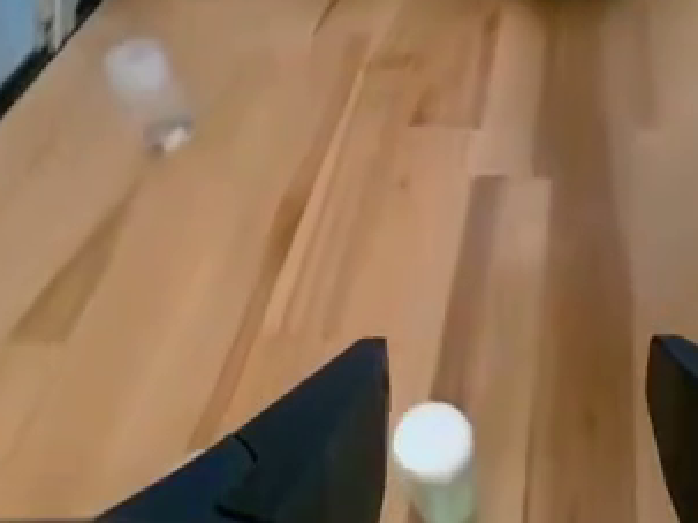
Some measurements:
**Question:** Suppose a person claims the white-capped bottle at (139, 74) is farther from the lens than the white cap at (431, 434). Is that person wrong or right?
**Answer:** right

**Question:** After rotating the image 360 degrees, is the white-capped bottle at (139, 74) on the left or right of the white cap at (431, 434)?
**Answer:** left

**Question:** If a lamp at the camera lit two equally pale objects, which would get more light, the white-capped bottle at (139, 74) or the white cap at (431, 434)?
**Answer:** the white cap

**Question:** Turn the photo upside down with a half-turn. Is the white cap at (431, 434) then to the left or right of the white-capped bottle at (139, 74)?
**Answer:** left

